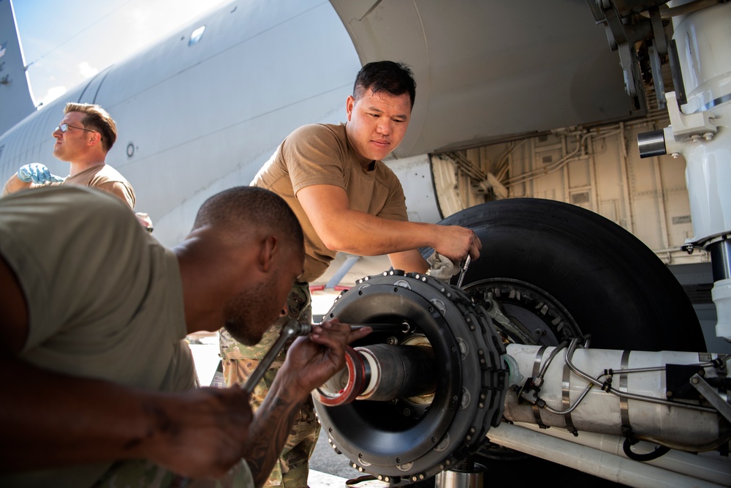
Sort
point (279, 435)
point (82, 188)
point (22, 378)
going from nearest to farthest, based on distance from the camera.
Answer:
point (22, 378) → point (82, 188) → point (279, 435)

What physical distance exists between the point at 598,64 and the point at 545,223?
997mm

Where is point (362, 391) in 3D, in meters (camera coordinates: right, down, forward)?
(-0.01, 0.31, 1.21)

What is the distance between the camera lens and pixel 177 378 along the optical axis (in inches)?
39.5

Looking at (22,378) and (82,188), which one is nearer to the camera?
(22,378)

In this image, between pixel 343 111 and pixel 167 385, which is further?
pixel 343 111

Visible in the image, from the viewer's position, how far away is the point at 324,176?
63.8 inches

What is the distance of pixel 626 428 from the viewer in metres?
1.39

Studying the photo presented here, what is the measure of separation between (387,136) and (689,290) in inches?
80.9

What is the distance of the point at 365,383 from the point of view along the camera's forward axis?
3.94 ft

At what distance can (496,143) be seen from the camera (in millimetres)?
3021

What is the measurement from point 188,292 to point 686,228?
9.75 feet

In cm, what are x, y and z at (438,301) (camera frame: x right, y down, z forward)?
(17, 13, 133)

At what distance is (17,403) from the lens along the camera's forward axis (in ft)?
1.99

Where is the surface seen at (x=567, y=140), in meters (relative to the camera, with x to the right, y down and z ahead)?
(1.19, -0.60, 3.36)

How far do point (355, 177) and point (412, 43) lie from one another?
3.49 feet

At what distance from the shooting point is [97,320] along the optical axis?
75 cm

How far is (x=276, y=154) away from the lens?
1.80m

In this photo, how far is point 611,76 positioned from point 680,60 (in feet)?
3.28

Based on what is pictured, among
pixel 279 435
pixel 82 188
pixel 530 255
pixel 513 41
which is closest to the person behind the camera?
pixel 82 188

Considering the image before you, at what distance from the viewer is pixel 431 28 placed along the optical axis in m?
2.59

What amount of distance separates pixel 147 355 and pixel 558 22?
229 centimetres

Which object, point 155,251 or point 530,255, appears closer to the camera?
point 155,251
